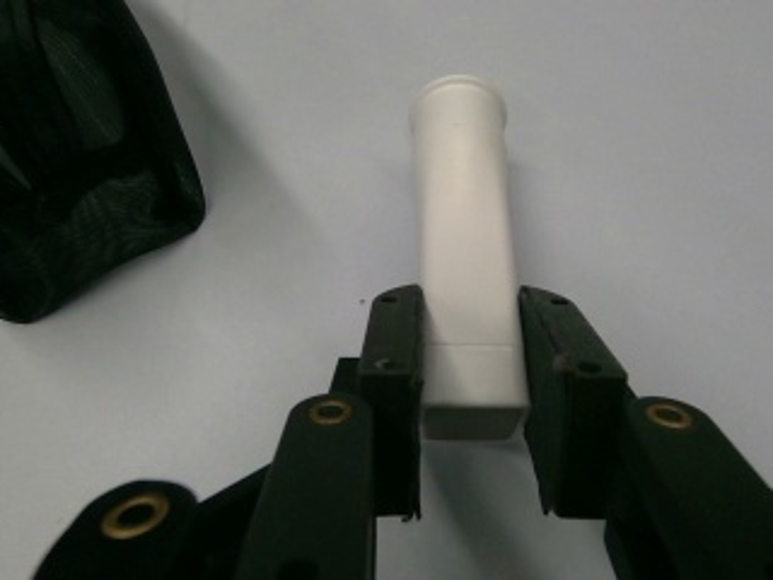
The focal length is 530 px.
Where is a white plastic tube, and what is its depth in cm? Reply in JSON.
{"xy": [477, 392], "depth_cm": 8.1}
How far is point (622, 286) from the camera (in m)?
0.135
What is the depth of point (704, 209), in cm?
14.7
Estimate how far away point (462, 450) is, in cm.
11.2
